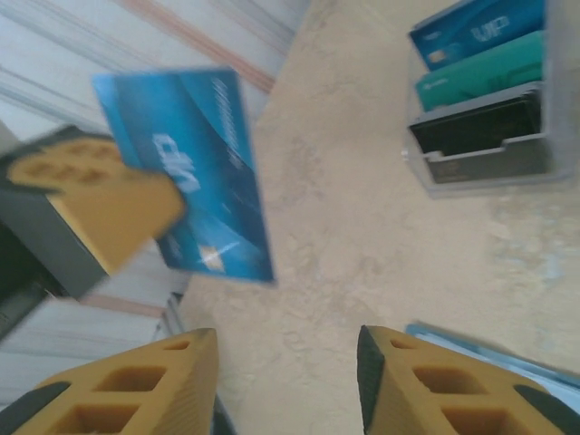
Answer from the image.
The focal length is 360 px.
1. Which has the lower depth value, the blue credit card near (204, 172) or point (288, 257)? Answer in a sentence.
Between point (288, 257) and the blue credit card near (204, 172), the nearer to the camera turns out to be the blue credit card near (204, 172).
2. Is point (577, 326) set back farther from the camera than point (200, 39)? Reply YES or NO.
NO
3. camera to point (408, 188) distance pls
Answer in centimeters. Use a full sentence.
The distance from the camera to point (408, 188) comes out to 33.9 centimeters.
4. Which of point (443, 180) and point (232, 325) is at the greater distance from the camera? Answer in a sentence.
Between point (443, 180) and point (232, 325), the one lying at greater depth is point (232, 325).
